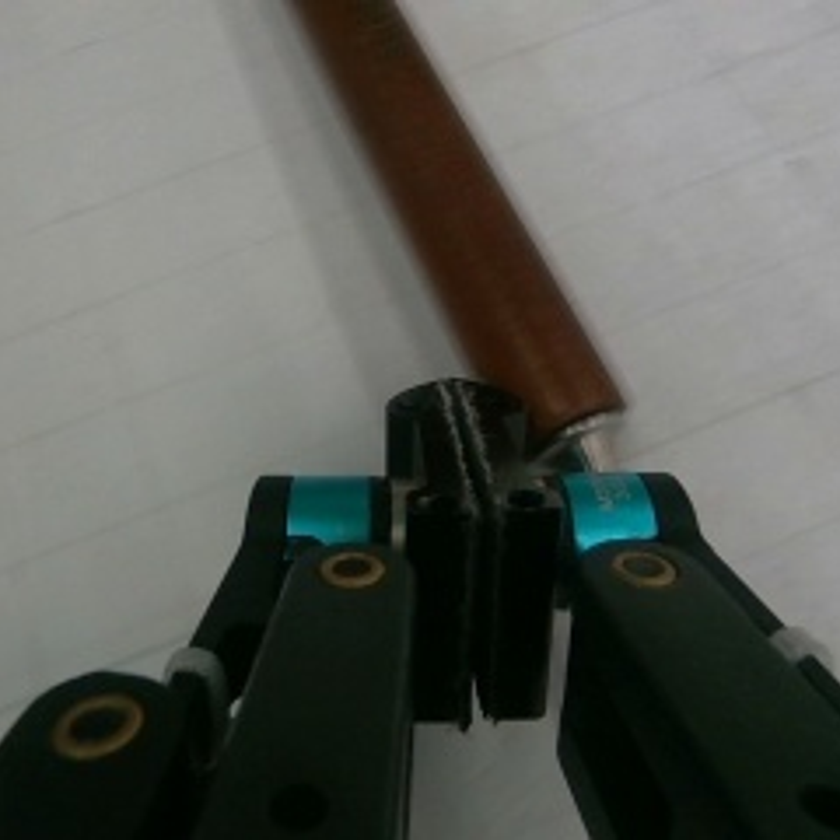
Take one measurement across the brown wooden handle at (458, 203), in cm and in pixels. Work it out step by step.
Real span ≈ 1.6 cm
Edge pixels: (407, 233), (495, 182)
Apparent span = √((495 - 407)² + (233 - 182)²) = 102 px
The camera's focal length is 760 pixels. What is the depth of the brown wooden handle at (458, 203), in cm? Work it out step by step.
Distance = focal length · real span / apparent span = 760 · 1.6 / 102 = 11.9 cm
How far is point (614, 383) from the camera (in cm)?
10.6
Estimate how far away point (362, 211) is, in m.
0.132
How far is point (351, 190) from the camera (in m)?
0.134
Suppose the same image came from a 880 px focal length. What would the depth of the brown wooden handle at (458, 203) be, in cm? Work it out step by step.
Distance = focal length · real span / apparent span = 880 · 1.6 / 102 = 13.8 cm
